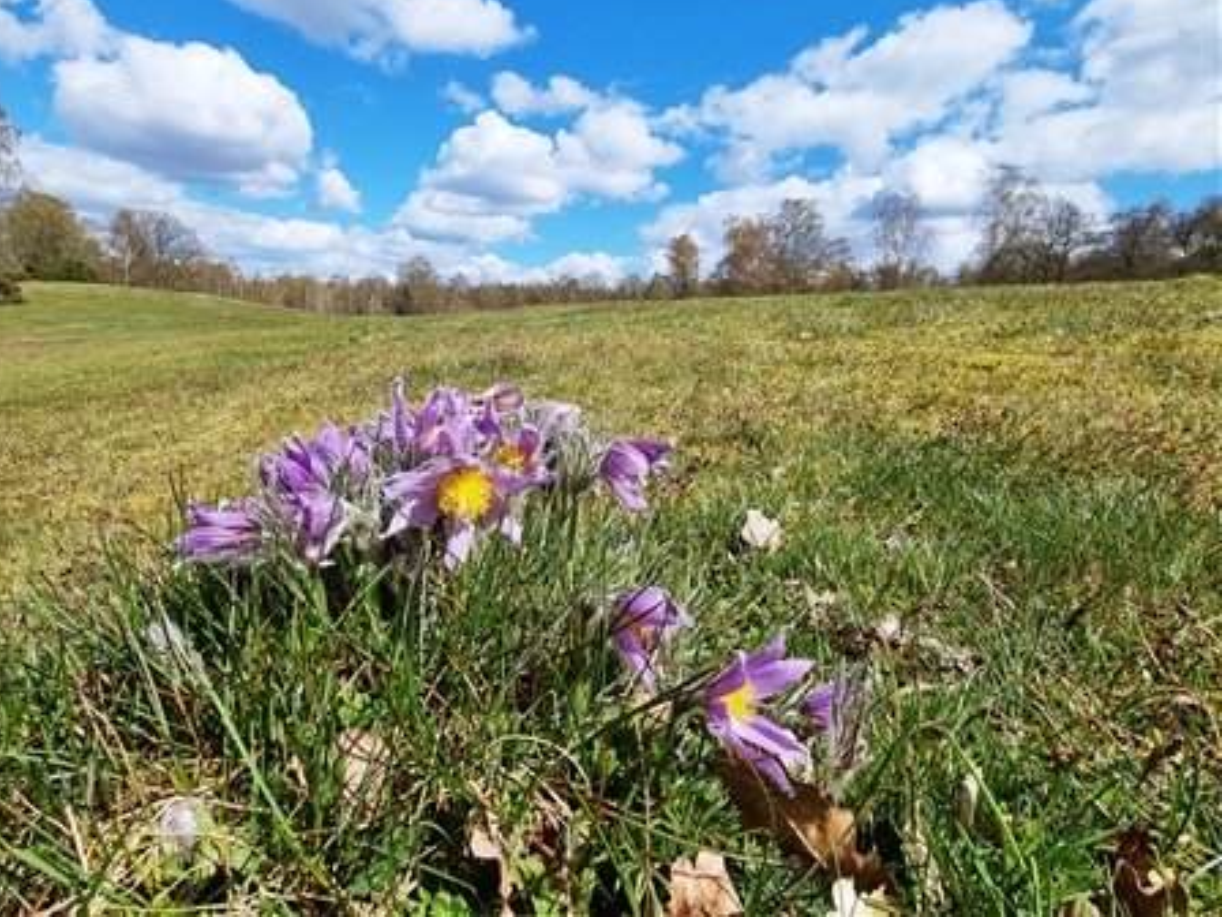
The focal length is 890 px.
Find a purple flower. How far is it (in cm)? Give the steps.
Location: (459, 500)
Edge pixels: (385, 498), (552, 476)
Size in pixels = √((552 − 385)² + (498 − 476)²) = 168 px
True size ≈ 6.5 cm
Depth = focal length × true size ÷ size in pixels = 890 × 6.5 ÷ 168 = 34.4 cm
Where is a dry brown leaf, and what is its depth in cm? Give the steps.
Location: (803, 825)
Edge pixels: (718, 765), (896, 888)
Size in pixels = √((896 − 718)² + (888 − 765)²) = 216 px
True size ≈ 7.0 cm
Depth = focal length × true size ÷ size in pixels = 890 × 7.0 ÷ 216 = 28.8 cm
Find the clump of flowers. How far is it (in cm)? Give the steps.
Location: (421, 478)
Edge pixels: (175, 544), (672, 446)
Size in pixels = √((672 − 175)² + (544 − 446)²) = 507 px
True size ≈ 20.3 cm
Depth = focal length × true size ÷ size in pixels = 890 × 20.3 ÷ 507 = 35.6 cm
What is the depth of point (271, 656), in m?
0.334
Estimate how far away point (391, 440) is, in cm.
37.2
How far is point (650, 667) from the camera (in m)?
0.333
